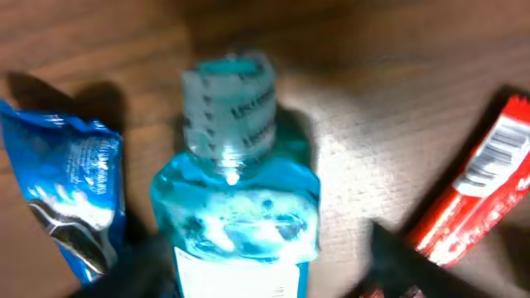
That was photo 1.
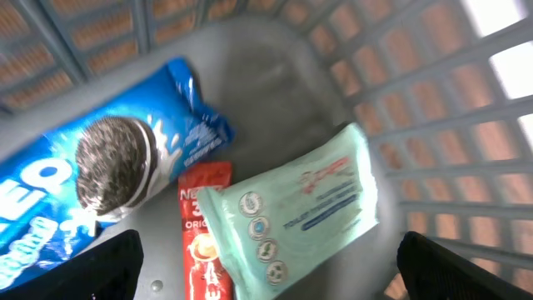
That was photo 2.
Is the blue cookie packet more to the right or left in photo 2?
left
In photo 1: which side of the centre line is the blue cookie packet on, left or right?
left
